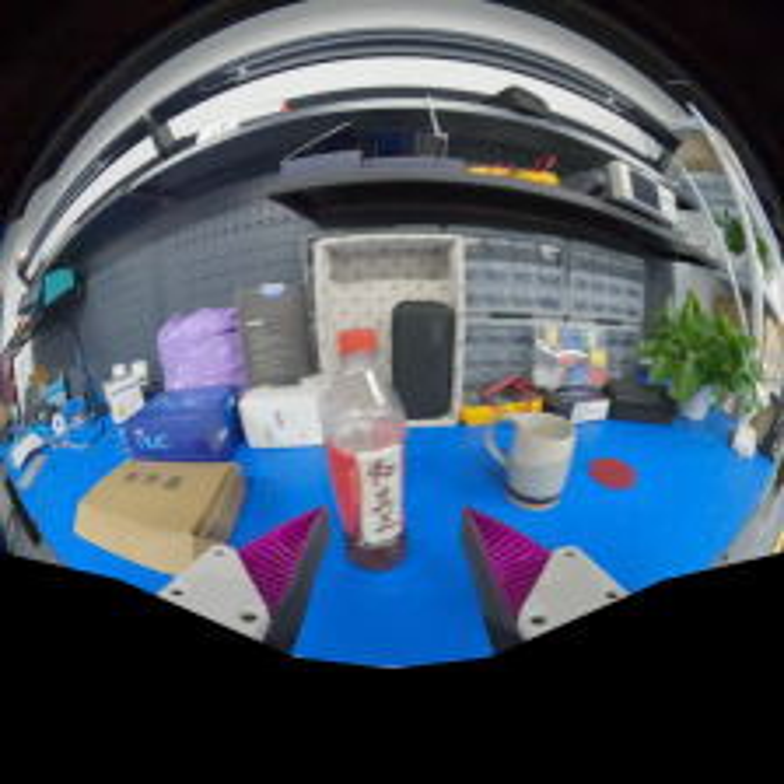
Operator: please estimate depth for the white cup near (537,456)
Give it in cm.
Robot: That's 31.3 cm.
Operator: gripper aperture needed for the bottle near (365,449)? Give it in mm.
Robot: It measures about 58 mm.
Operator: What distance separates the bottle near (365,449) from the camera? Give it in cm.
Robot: Close to 21.5 cm.
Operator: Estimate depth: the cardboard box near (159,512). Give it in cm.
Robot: It's 23.5 cm away.
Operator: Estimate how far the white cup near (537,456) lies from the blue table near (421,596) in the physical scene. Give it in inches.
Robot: About 7.7 in apart.
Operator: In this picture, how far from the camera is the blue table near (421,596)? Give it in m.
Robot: It's about 0.237 m away.
